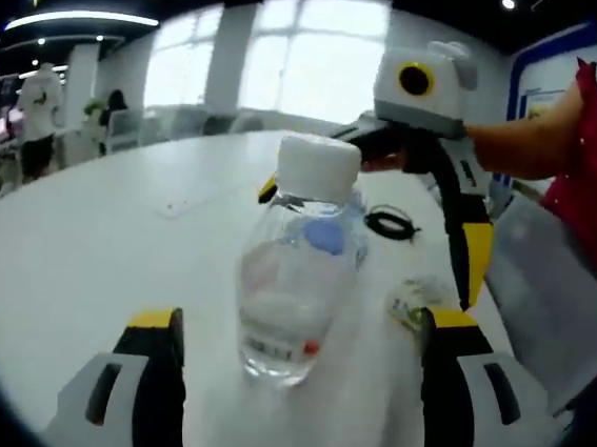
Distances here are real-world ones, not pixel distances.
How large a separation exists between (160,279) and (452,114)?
319mm

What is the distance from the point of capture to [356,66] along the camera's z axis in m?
2.05

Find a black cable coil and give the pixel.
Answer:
(390, 222)

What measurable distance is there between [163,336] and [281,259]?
0.195 ft

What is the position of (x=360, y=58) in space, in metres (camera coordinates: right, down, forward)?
(0.714, -1.898, 1.985)

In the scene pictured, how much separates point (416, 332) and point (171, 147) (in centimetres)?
99.9

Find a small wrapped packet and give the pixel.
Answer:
(413, 306)

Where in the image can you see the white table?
(81, 254)

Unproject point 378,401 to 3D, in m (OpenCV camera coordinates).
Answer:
(0.067, 0.152, 0.136)

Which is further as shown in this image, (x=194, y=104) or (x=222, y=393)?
(x=194, y=104)

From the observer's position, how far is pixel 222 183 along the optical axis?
1.661ft

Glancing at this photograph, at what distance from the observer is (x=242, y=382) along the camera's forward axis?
0.464 feet

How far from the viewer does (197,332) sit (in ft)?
0.57

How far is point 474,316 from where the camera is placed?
0.23 m

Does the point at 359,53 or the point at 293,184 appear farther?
the point at 359,53

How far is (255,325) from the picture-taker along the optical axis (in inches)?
3.61

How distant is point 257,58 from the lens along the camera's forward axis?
2320 mm

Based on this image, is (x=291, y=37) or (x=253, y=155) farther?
(x=291, y=37)

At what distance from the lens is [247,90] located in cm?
254.8

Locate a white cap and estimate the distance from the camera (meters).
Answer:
(318, 161), 0.068 meters

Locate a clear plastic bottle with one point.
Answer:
(294, 285)

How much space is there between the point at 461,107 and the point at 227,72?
3.33 metres
